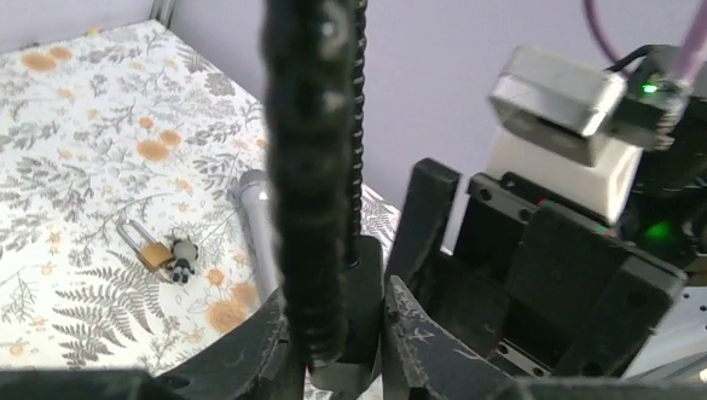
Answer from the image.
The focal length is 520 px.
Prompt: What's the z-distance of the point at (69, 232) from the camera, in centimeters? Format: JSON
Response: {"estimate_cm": 55.5}

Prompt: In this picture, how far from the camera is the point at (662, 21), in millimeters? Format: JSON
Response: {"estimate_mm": 626}

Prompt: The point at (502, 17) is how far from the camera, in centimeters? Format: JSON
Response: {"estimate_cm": 70.4}

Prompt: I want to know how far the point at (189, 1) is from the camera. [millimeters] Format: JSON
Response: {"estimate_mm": 908}

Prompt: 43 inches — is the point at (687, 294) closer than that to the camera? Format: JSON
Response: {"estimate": true}

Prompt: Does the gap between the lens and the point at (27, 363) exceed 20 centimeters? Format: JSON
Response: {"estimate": true}

